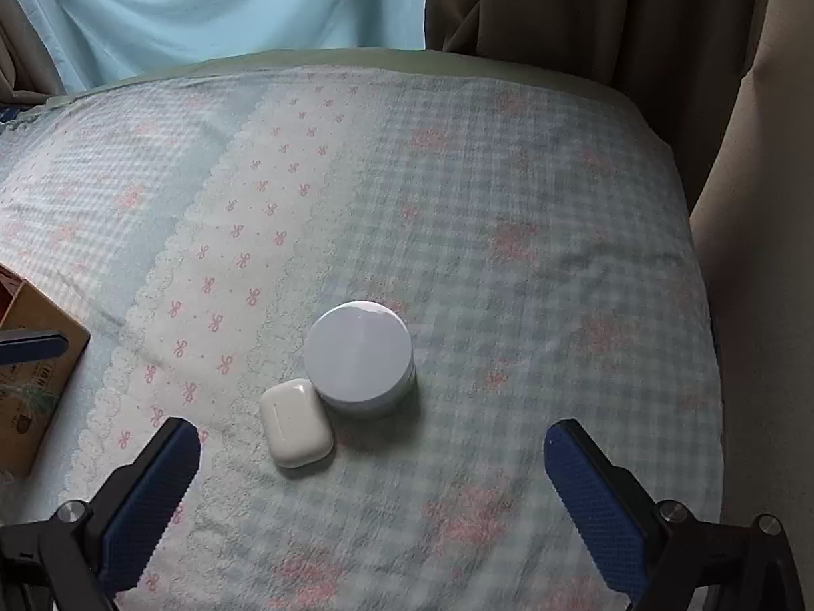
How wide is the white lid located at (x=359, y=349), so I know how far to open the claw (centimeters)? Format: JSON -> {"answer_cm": 7}
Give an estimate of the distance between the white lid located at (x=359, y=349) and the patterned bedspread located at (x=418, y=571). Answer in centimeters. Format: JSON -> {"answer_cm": 14}
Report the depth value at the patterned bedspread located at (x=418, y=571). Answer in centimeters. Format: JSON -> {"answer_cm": 21}
